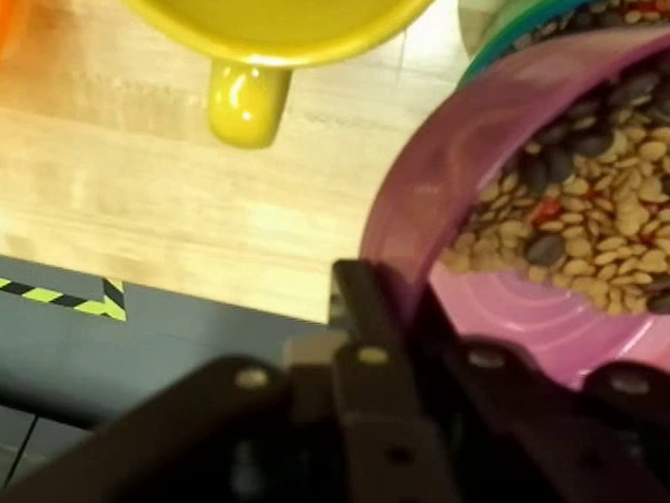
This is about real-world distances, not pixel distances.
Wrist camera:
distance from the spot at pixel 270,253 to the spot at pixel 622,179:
20.8 cm
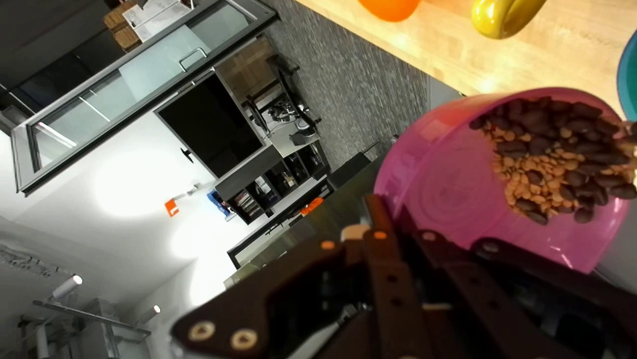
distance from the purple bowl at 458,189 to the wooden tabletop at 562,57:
17.3 cm
